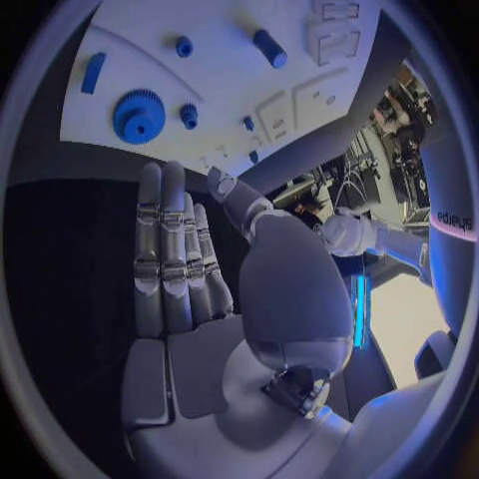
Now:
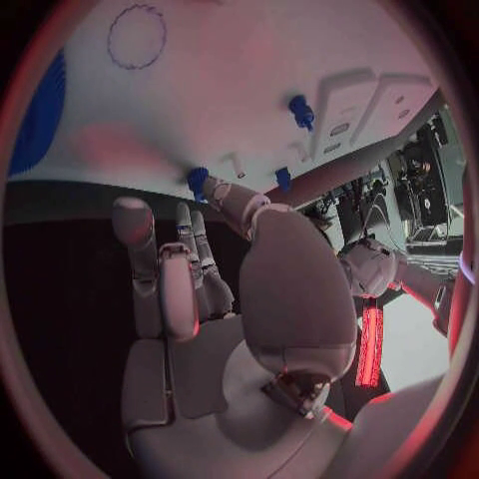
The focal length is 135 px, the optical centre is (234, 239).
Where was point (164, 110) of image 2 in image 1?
[192, 131]
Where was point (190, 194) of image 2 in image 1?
[199, 168]
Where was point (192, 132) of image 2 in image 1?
[202, 138]
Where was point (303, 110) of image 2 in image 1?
[248, 122]
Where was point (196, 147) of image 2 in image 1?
[203, 144]
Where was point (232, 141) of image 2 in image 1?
[219, 140]
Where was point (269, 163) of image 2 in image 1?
[242, 149]
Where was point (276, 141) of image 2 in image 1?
[242, 137]
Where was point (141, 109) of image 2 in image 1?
[184, 131]
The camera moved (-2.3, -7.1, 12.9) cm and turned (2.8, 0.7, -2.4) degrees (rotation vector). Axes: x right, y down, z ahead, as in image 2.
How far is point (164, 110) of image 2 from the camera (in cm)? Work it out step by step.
Match in image 1: (192, 131)
Lens distortion: too large to triangulate
Depth by eye ~ 5.5 cm
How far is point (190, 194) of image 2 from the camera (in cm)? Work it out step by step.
Match in image 1: (199, 168)
Lens distortion: too large to triangulate
Depth by eye ~ 15.3 cm
